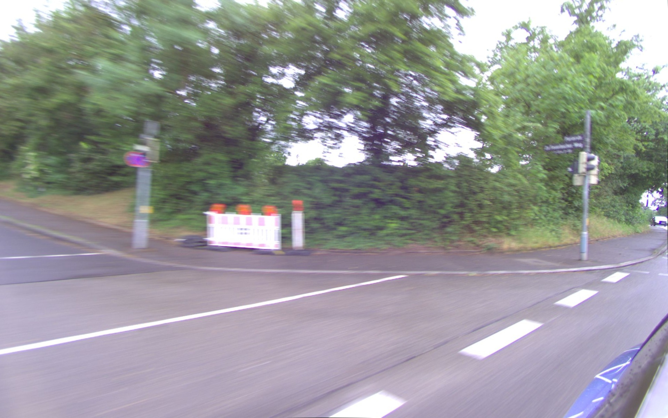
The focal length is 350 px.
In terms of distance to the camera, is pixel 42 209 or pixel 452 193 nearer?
pixel 452 193

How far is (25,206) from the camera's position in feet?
55.2

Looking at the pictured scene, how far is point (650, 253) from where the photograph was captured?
11.7 m

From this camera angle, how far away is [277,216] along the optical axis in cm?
1064

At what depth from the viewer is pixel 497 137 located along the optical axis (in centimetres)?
1055

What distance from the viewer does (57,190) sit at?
58.8 feet

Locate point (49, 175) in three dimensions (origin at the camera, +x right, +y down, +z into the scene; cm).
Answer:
(-1498, -154, 1851)

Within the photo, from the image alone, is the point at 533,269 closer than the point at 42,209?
Yes

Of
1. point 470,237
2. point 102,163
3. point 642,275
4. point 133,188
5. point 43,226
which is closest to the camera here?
point 642,275

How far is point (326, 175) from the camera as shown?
11.0 metres

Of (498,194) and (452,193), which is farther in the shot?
(498,194)

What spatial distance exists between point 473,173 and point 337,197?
4.29 metres

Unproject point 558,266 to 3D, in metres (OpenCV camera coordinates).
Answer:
(5.73, 1.50, 8.66)

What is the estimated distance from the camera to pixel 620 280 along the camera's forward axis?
7.40 m

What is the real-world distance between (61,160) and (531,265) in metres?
21.5

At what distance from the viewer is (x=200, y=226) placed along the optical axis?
11.6m

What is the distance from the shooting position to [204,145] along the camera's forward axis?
12.0 m

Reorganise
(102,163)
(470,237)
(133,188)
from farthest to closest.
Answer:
1. (102,163)
2. (133,188)
3. (470,237)

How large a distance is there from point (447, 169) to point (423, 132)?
1.27 m

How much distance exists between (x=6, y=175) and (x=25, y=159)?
14.2 feet

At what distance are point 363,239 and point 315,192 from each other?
1960 mm

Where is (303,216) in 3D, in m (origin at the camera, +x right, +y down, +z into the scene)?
(-0.77, 0.32, 10.25)

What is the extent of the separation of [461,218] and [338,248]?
4.00 meters
